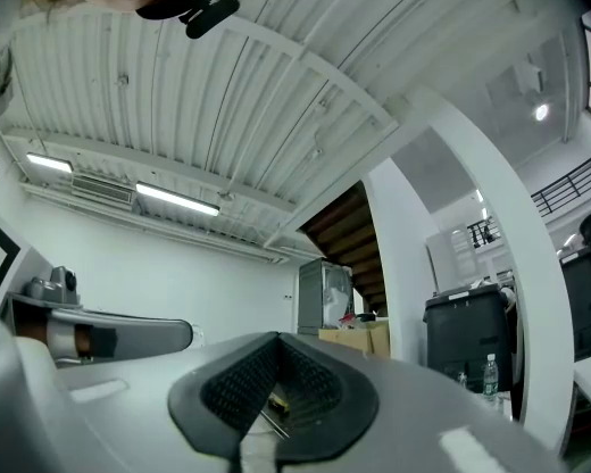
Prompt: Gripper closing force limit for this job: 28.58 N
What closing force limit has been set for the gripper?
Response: 28.58 N

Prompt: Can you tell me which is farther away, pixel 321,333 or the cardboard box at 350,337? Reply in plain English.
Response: It would be pixel 321,333.

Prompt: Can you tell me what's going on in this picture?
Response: A wide-angle view past a dark gripper shows a white-walled room with a ribbed ceiling, strip lights, the underside of a staircase, boxes, black bins and a plastic bottle.

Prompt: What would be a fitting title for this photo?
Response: Gripper's view of a white workshop

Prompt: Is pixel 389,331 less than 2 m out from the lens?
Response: yes

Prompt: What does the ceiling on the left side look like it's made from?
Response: White corrugated metal

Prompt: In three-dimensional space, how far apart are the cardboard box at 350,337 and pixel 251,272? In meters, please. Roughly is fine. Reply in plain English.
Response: Roughly 2.7 m in a straight line.

